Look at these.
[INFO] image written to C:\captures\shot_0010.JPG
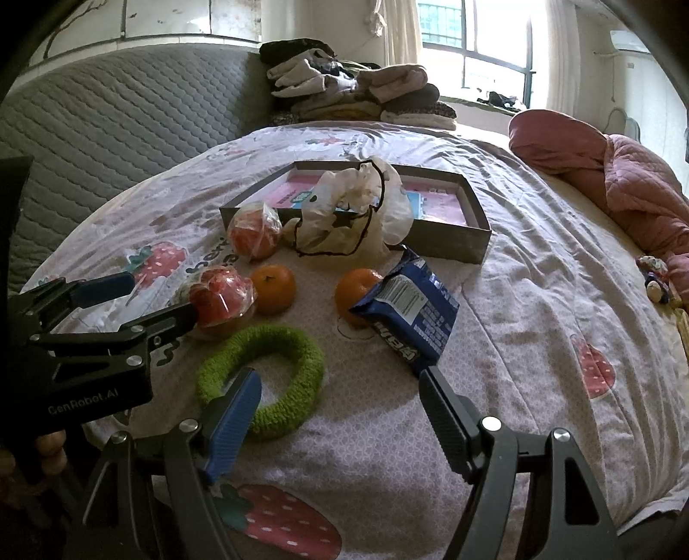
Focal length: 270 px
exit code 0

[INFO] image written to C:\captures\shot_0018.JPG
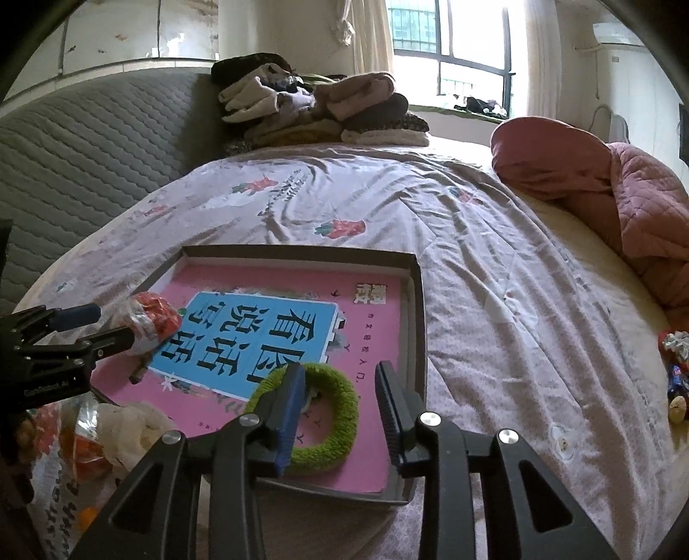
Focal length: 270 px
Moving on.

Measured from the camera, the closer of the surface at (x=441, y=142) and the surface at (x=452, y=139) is the surface at (x=441, y=142).
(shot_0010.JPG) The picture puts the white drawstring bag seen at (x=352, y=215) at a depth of 22.1 centimetres.
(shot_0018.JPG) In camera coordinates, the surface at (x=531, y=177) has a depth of 50.3 centimetres.
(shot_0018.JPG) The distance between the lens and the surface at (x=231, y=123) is 104.8 centimetres.
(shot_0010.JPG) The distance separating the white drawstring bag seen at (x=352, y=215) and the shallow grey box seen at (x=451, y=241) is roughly 9.8 centimetres.
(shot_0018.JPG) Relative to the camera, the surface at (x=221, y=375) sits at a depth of 18.9 centimetres.
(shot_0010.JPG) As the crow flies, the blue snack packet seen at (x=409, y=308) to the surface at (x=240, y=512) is 15.2 centimetres.
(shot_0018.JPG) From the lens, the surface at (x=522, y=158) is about 50.9 centimetres away.
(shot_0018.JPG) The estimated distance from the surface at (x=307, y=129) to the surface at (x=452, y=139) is 192.8 centimetres.
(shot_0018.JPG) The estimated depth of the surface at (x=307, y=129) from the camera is 102.1 centimetres.
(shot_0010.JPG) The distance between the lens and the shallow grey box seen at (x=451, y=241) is 23.3 centimetres.
